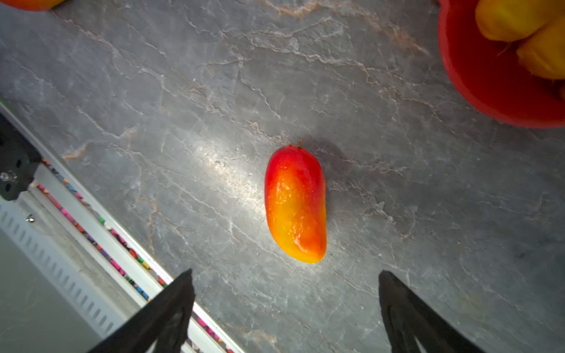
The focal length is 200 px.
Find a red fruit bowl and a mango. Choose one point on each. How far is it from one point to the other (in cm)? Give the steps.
Red fruit bowl: pixel (515, 97), depth ≈ 10.7 cm
Mango: pixel (295, 181), depth ≈ 13.5 cm
Gap in the image plane ≈ 12.6 cm
Depth gap = 13.5 - 10.7 = 2.8 cm
Distance = √(gap in the image plane² + depth gap²) = √(12.6² + 2.8²) = 12.9 cm
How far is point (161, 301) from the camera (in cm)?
7.3
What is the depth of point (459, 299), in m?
0.16
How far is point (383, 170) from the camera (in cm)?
16.3
